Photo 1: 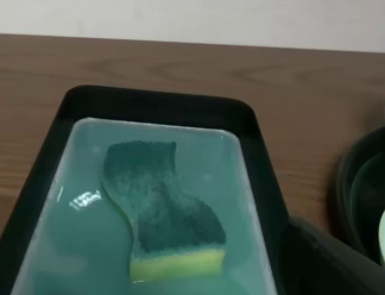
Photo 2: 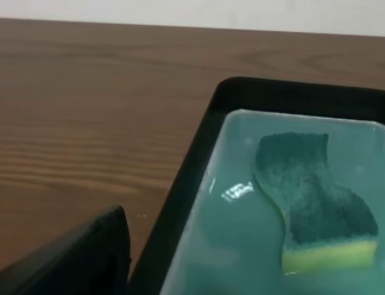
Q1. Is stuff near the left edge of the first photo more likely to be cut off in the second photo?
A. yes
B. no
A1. B

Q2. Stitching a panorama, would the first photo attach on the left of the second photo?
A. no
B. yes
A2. A

